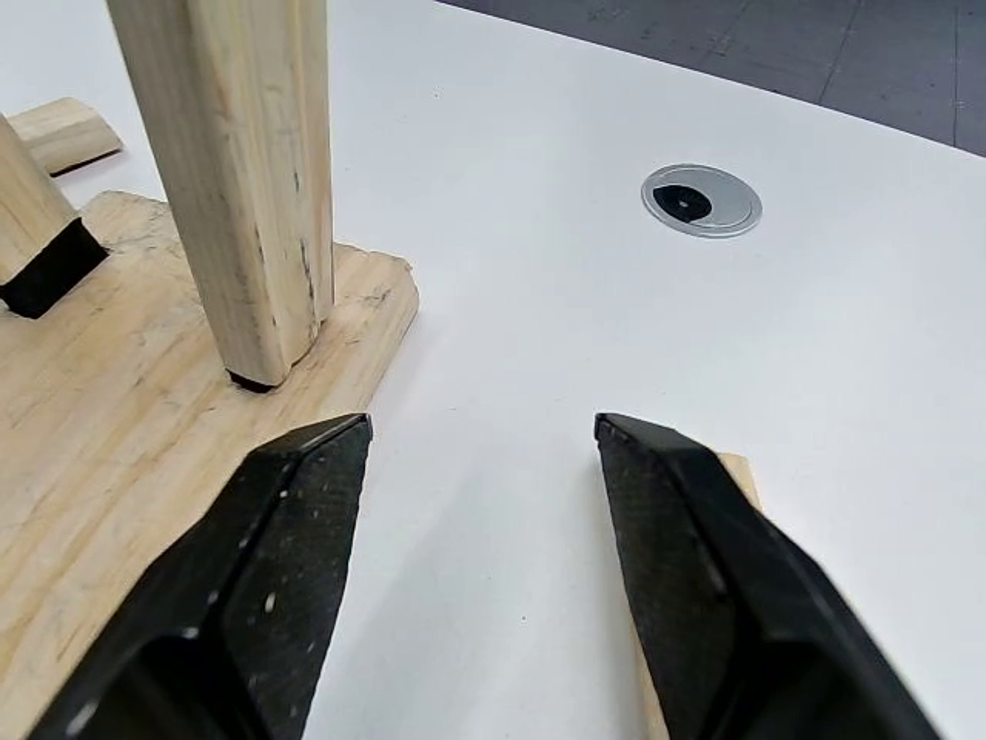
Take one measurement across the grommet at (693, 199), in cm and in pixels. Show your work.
Actual span ~ 6.0 cm
Edges: (643, 194), (761, 207)
Span in the image = sqrt((761 - 643)**2 + (207 - 194)**2) = 119 px
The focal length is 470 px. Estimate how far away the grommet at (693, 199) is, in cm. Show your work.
Depth = focal length * actual span / span in the image = 470 * 6.0 / 119 = 23.7 cm
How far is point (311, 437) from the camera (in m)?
0.081
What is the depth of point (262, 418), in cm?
14.0
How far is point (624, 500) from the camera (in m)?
0.088
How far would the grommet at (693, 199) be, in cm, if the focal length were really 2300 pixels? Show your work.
Depth = focal length * actual span / span in the image = 2300 * 6.0 / 119 = 116.0 cm
